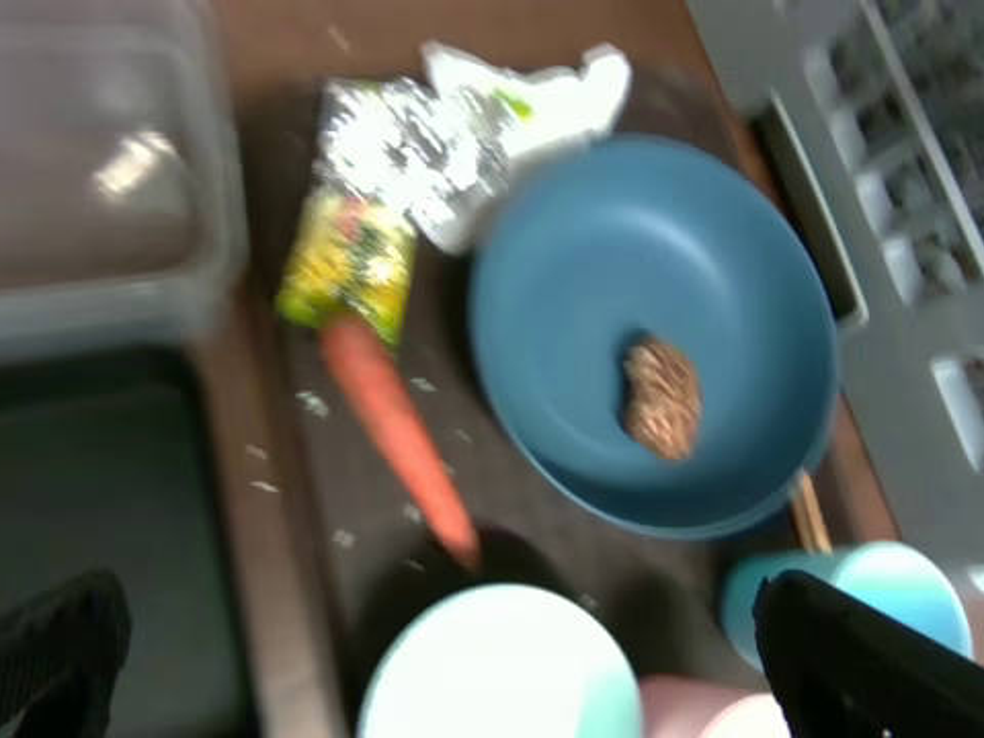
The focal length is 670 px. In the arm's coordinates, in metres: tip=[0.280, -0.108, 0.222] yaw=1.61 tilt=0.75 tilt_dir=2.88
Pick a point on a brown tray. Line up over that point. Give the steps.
Brown tray: pixel (640, 581)
Spot straight below the gripper: (315, 559)
Error right in the image: about 0.167 m
Error up in the image: about -0.011 m
Image right, in the arm's axes = (cos(yaw), sin(yaw)) = (cos(1.61), sin(1.61)) = (-0.039, 0.999)
Image up, in the arm's axes = (-sin(yaw), cos(yaw)) = (-0.999, -0.039)
Move = error right * image right + error up * image up = 0.167 * (-0.039, 0.999) + (-0.011) * (-0.999, -0.039) = (0.004, 0.167) m
New position = tip + move = (0.280, -0.108) + (0.004, 0.167) = (0.284, 0.059) m
Distance to move = sqrt(0.004^2 + 0.167^2) = 0.167 m
Lined up before the move (within 0.02 m)? 0.167 >= 0.02, so no
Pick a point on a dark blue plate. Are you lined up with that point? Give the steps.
Dark blue plate: pixel (640, 247)
Spot straight below the gripper: (315, 559)
Error right in the image: about 0.174 m
Error up in the image: about 0.173 m
Image right, in the arm's axes = (cos(yaw), sin(yaw)) = (cos(1.61), sin(1.61)) = (-0.039, 0.999)
Image up, in the arm's axes = (-sin(yaw), cos(yaw)) = (-0.999, -0.039)
Move = error right * image right + error up * image up = 0.174 * (-0.039, 0.999) + 0.173 * (-0.999, -0.039) = (-0.180, 0.167) m
New position = tip + move = (0.280, -0.108) + (-0.180, 0.167) = (0.100, 0.059) m
Distance to move = sqrt((-0.180)^2 + 0.167^2) = 0.246 m
Lined up (within 0.02 m)? 0.246 >= 0.02, so no
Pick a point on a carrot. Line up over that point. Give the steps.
Carrot: pixel (357, 359)
Spot straight below the gripper: (315, 559)
Error right in the image: about 0.013 m
Error up in the image: about 0.090 m
Image right, in the arm's axes = (cos(yaw), sin(yaw)) = (cos(1.61), sin(1.61)) = (-0.039, 0.999)
Image up, in the arm's axes = (-sin(yaw), cos(yaw)) = (-0.999, -0.039)
Move = error right * image right + error up * image up = 0.013 * (-0.039, 0.999) + 0.090 * (-0.999, -0.039) = (-0.090, 0.009) m
New position = tip + move = (0.280, -0.108) + (-0.090, 0.009) = (0.190, -0.099) m
Distance to move = sqrt((-0.090)^2 + 0.009^2) = 0.090 m
Lined up before the move (within 0.02 m)? 0.090 >= 0.02, so no
